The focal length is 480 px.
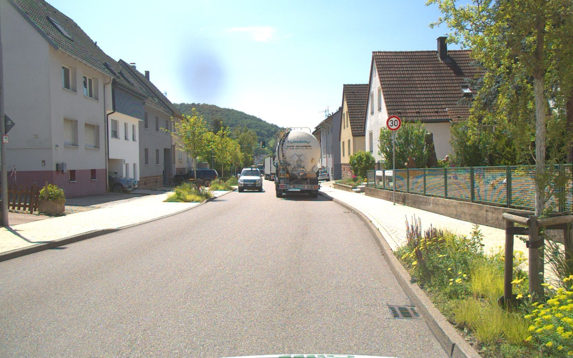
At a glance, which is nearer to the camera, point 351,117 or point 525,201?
point 525,201

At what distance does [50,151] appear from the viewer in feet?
74.5

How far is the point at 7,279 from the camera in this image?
6831mm

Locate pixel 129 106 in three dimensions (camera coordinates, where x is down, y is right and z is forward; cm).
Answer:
(-457, -1123, 3342)

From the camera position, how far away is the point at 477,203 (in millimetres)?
12348

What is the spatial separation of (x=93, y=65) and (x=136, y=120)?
9.59 m

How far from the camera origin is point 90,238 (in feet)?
35.9

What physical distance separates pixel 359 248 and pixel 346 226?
12.4 ft

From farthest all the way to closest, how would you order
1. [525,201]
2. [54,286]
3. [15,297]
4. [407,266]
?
1. [525,201]
2. [407,266]
3. [54,286]
4. [15,297]

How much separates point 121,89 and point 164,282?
27473mm

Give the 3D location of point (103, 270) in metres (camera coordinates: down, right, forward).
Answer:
(1.38, -2.90, 7.44)

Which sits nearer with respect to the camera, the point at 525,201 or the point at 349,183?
the point at 525,201

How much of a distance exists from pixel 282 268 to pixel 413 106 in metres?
25.8

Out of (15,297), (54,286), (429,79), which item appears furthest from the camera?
(429,79)

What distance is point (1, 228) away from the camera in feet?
39.9

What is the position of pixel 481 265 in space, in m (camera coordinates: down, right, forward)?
(1.06, 2.36, 5.98)

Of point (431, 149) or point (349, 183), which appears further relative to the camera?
point (349, 183)

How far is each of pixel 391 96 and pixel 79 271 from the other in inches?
1068

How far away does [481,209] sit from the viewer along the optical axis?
12.1 metres

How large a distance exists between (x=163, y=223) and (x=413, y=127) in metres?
21.0

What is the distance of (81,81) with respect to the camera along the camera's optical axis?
2618 cm

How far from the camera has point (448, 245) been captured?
7765 mm

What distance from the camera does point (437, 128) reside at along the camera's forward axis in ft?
102
